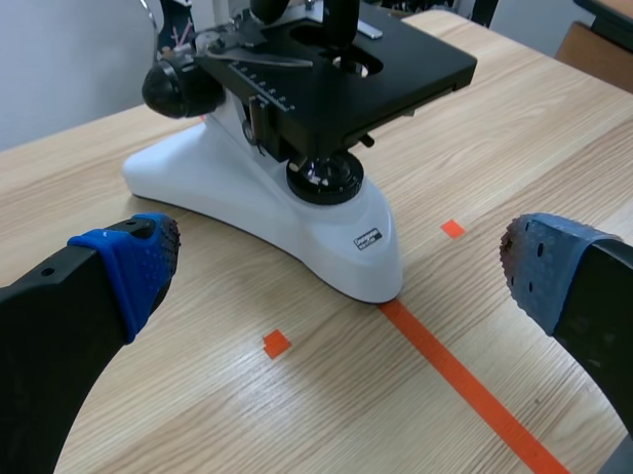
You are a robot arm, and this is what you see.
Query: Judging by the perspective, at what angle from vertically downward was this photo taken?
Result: ~40°
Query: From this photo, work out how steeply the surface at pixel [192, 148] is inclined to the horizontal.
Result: ~17°
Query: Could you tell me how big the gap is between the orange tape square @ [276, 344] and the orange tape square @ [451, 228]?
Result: ~199 mm
